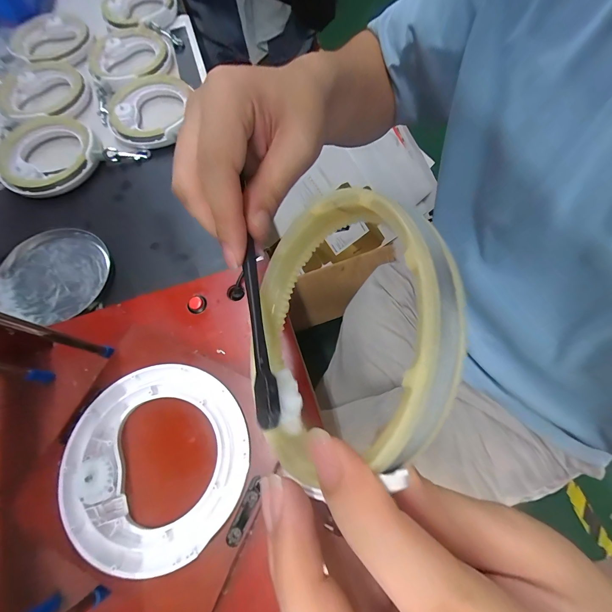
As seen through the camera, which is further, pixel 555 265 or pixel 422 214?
pixel 422 214

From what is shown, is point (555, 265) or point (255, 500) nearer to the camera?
point (255, 500)

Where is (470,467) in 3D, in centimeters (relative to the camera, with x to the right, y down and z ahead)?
(20.5, 20.1, 37.0)

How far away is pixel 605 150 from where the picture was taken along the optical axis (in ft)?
0.618

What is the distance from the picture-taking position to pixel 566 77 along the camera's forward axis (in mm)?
189

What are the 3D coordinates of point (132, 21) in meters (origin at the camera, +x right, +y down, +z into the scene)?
(-0.300, -0.490, 0.512)

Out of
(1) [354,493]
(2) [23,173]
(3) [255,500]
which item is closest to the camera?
(1) [354,493]

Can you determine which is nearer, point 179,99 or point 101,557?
point 101,557

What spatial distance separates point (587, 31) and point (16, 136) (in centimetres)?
62.4

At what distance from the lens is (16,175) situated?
0.387 m

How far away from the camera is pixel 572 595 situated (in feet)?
0.313

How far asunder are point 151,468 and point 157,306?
145mm

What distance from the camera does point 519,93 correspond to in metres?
0.217

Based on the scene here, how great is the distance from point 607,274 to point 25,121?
0.694 m

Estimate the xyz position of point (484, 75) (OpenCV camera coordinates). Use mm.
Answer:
(138, -178, 230)

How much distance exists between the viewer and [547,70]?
19.6cm

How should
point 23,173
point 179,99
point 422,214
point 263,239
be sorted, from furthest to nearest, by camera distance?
point 422,214, point 179,99, point 23,173, point 263,239

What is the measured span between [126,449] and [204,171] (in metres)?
0.208

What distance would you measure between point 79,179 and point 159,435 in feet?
1.262

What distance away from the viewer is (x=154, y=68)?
1.554 ft

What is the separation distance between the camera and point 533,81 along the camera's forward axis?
0.675 ft

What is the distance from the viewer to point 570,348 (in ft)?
0.938

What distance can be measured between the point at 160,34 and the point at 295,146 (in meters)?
0.549
